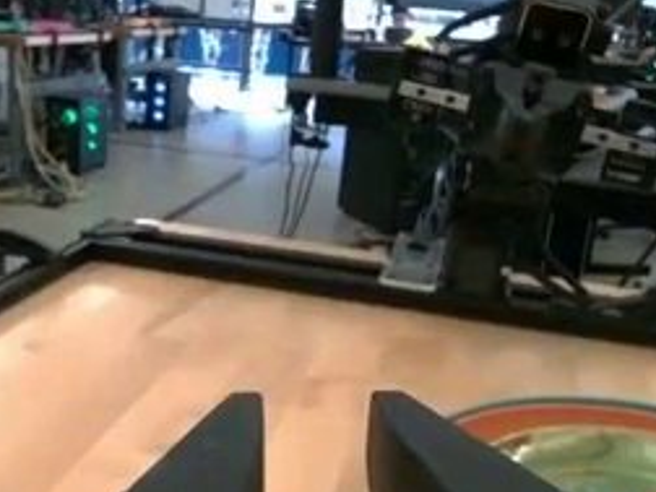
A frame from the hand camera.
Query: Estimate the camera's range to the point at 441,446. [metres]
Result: 0.088 m.
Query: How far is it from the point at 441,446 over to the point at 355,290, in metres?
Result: 0.708 m.
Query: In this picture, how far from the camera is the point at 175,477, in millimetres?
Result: 76 mm.
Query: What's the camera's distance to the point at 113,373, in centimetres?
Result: 58.5 cm.
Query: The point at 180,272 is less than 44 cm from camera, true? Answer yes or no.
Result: No.
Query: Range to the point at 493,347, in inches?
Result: 28.2 in.
